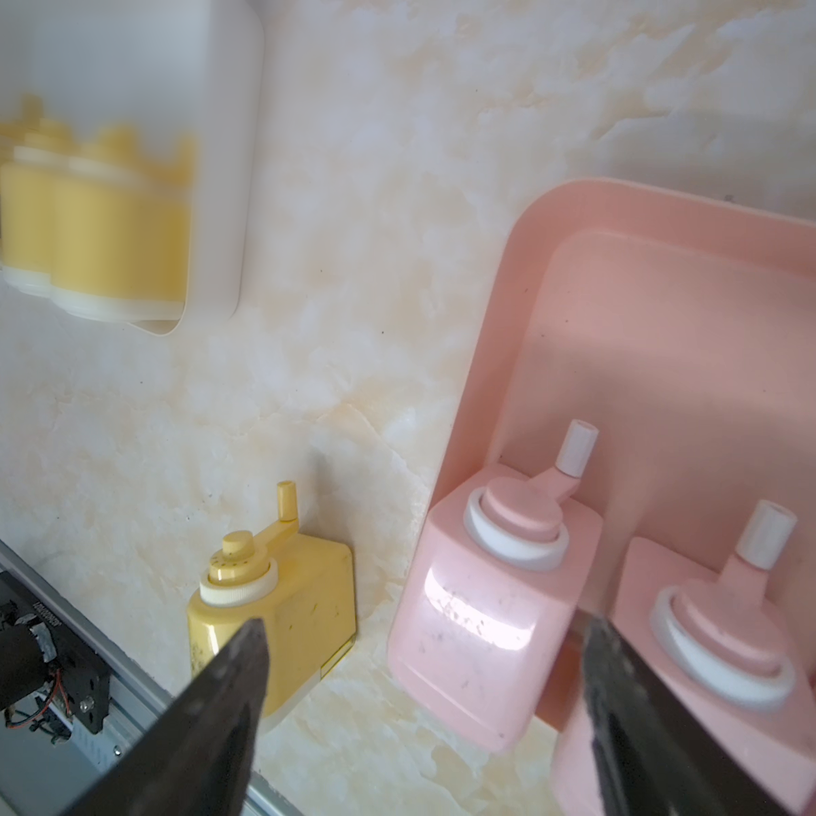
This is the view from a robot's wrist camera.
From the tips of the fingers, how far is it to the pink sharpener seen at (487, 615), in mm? That's about 51 mm.
